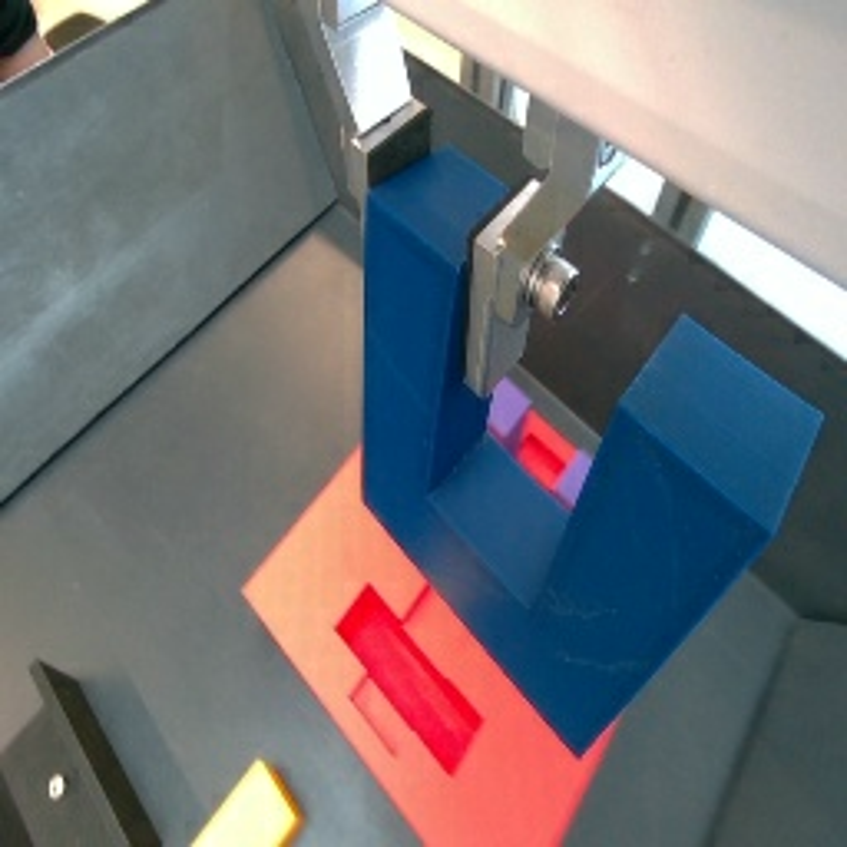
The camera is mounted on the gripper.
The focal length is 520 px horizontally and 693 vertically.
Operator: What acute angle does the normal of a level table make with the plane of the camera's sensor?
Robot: 58 degrees
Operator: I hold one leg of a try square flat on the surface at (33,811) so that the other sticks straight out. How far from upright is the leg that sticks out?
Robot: 0 degrees
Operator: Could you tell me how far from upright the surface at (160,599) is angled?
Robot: 90 degrees
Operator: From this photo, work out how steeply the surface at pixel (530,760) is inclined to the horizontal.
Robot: 1 degree
